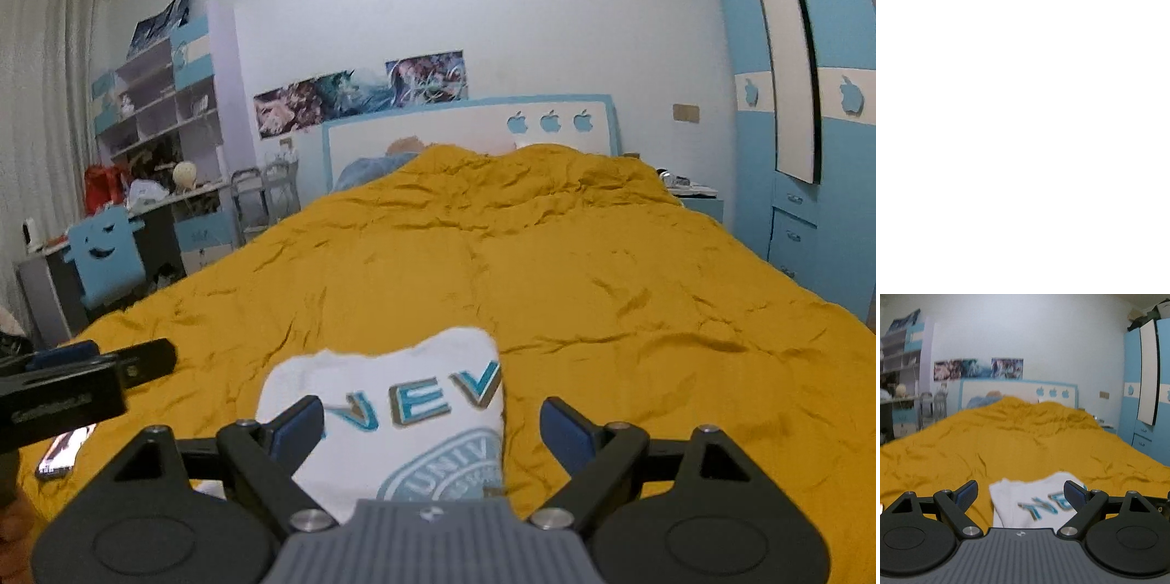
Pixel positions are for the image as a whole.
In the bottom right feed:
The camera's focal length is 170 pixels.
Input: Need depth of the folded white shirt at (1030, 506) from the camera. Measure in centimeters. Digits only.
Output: 34.1
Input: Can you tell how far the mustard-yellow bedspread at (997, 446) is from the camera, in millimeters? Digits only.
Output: 858
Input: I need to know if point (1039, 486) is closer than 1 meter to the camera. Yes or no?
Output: Yes.
